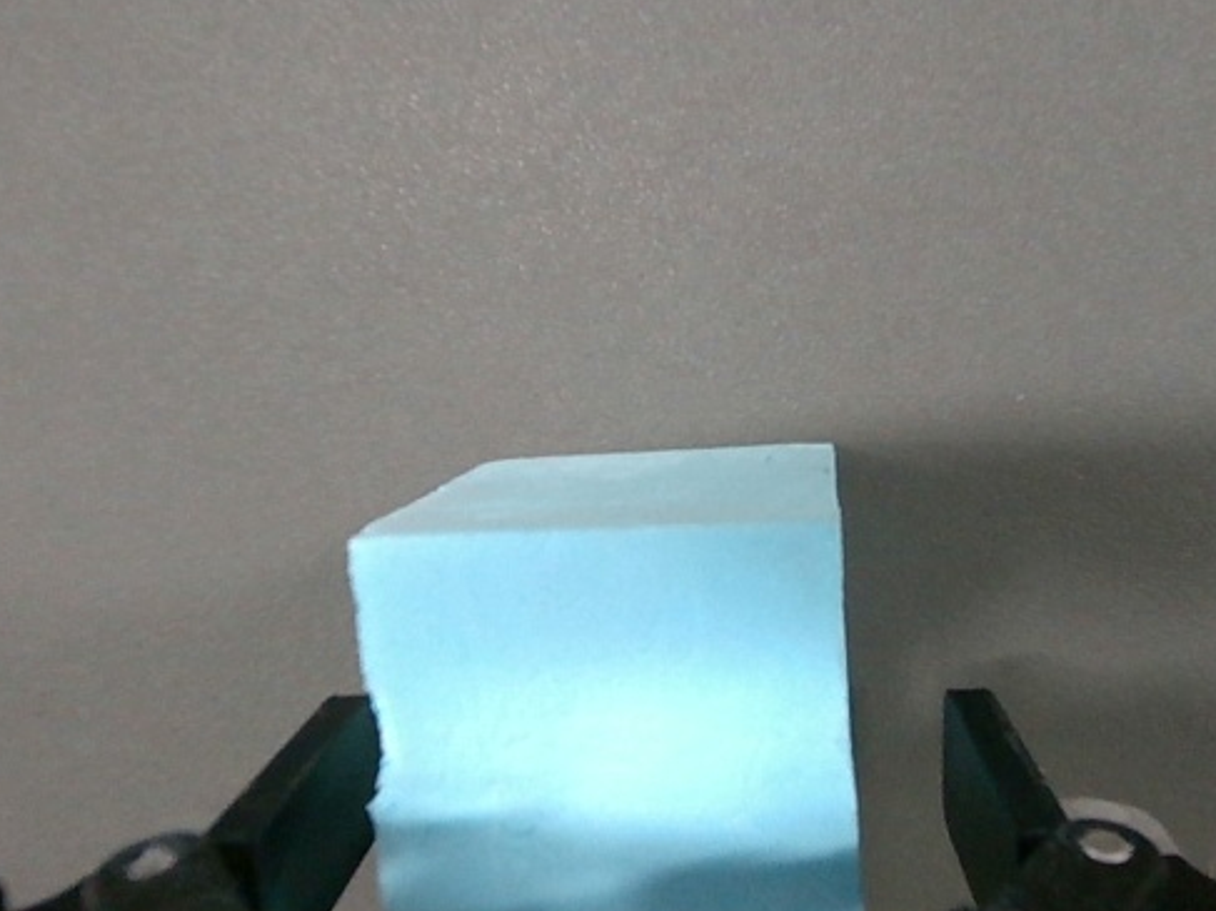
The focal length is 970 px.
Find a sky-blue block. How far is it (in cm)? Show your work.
Pixel: (605, 640)
Endpoints: (383, 736), (847, 709)
Apparent size = sqrt((847 - 383)^2 + (736 - 709)^2) = 465 px
Actual size ≈ 5.8 cm
Depth = focal length * actual size / apparent size = 970 * 5.8 / 465 = 12.1 cm
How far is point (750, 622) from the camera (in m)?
0.117
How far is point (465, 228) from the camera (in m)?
0.171
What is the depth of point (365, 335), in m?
0.174
